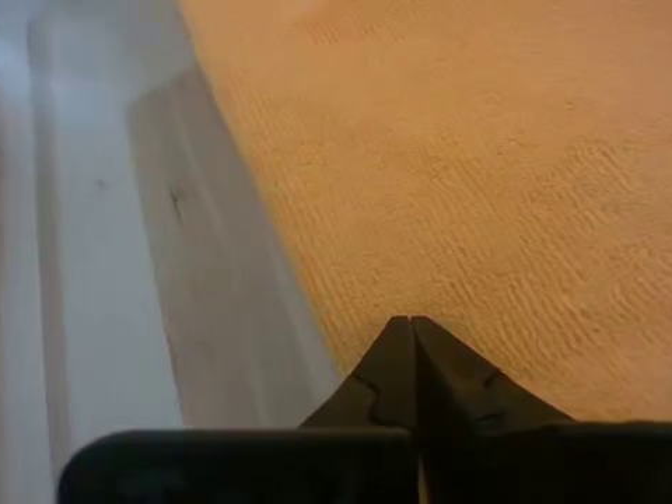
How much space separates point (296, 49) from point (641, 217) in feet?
0.42

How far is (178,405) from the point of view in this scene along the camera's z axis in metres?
0.13

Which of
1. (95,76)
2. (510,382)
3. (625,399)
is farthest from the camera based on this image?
(95,76)

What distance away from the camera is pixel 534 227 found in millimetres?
113

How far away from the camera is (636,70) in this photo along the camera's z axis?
12.0 centimetres

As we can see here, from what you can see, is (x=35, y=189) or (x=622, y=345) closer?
(x=622, y=345)

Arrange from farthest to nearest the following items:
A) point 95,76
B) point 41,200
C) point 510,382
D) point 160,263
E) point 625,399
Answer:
point 95,76 → point 41,200 → point 160,263 → point 625,399 → point 510,382

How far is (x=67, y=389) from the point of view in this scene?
0.14m

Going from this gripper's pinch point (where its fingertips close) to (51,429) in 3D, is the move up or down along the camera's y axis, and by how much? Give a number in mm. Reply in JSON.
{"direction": "down", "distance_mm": 33}

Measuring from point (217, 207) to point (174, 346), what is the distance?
0.05 metres

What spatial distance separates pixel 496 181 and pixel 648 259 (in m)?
0.04

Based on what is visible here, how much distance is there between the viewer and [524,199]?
117 millimetres

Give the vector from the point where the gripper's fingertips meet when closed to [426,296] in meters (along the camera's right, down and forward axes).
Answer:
(0.006, -0.008, 0.007)

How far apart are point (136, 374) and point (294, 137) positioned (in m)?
0.09

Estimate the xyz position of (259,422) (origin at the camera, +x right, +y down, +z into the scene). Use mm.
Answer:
(-19, 44, 117)

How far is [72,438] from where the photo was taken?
0.14m

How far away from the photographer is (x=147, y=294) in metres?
0.15

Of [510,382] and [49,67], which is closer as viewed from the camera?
[510,382]

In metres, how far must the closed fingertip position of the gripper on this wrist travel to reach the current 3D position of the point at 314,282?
0.03

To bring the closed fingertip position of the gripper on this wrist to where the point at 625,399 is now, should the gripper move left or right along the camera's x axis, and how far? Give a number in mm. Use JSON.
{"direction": "right", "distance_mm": 44}

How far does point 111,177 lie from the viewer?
17.5 cm

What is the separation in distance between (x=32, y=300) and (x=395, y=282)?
129 mm

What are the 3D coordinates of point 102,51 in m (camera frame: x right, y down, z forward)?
(-0.105, -0.091, 0.211)

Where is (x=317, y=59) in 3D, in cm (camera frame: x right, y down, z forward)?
(-0.7, -6.9, 16.3)

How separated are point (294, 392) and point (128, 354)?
0.186 feet

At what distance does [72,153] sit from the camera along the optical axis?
189 millimetres

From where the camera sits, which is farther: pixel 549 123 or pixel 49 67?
pixel 49 67
